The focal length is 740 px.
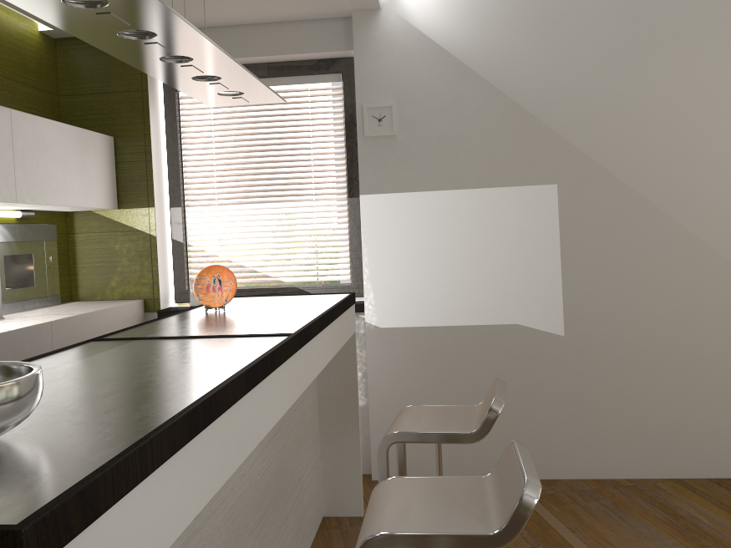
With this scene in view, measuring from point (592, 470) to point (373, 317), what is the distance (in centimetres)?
149

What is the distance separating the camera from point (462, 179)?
4.12 meters

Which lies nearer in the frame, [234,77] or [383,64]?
[234,77]

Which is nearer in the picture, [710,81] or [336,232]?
[710,81]

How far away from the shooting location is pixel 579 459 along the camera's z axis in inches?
163

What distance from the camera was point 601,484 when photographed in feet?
13.3

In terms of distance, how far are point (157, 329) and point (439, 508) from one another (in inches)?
47.1

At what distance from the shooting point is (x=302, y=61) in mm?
4445

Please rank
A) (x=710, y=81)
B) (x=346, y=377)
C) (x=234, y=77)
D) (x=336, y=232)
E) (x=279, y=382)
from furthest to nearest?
1. (x=336, y=232)
2. (x=710, y=81)
3. (x=346, y=377)
4. (x=234, y=77)
5. (x=279, y=382)

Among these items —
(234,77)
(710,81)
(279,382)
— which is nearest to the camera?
(279,382)

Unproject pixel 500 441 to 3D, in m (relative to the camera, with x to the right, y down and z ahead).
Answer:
(0.76, 0.95, 4.19)

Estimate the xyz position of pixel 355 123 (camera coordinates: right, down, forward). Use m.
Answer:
(-0.06, -0.90, 4.43)

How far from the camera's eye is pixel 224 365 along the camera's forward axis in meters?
1.76

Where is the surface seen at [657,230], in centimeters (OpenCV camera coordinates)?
(159, -24, 403)

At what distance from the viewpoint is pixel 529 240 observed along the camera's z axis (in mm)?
4108

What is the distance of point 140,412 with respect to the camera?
1.32 meters

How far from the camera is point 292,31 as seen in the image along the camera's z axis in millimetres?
4286

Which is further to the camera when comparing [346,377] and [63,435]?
[346,377]

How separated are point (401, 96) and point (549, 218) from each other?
106cm

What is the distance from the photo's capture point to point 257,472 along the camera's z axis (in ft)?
8.32

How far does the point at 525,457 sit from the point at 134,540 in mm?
1084

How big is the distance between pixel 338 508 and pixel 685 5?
10.5 feet

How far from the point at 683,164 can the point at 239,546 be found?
10.1 feet
